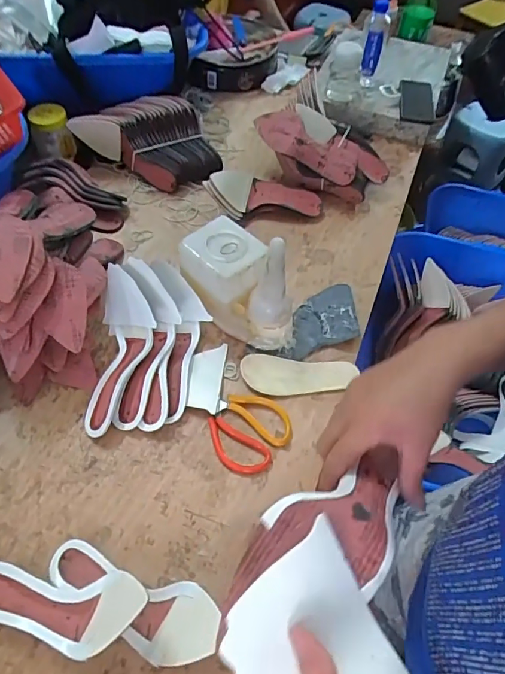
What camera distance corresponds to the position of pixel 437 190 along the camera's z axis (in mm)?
1607

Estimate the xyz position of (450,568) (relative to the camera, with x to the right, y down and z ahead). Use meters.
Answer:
(0.136, 0.159, 0.322)

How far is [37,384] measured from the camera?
0.69 m

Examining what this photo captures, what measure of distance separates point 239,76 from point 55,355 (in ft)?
2.87

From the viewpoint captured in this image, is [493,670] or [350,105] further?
[350,105]

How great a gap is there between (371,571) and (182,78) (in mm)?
1168

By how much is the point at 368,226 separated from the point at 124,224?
0.49 m

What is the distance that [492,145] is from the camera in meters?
1.95

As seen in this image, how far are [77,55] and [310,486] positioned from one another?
869 mm

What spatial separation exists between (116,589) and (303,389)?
0.36m

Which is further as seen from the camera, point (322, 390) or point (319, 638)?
point (322, 390)

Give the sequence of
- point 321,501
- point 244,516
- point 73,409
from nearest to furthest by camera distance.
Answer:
point 321,501 < point 244,516 < point 73,409

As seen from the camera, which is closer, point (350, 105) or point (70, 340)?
point (70, 340)

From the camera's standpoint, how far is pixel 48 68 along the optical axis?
90.3 cm

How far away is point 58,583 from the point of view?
21.55 inches

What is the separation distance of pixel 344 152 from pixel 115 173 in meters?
0.48

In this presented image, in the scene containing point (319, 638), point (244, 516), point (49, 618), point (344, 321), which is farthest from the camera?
point (344, 321)

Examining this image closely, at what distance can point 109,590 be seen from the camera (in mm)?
510

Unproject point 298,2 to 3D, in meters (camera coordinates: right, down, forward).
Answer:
(0.198, -1.427, 2.000)

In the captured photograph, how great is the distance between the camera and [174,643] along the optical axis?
0.50m

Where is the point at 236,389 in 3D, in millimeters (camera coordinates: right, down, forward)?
(-25, 81, 724)

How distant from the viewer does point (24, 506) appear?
60.1 centimetres

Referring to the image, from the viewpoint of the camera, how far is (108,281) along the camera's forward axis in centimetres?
72.4
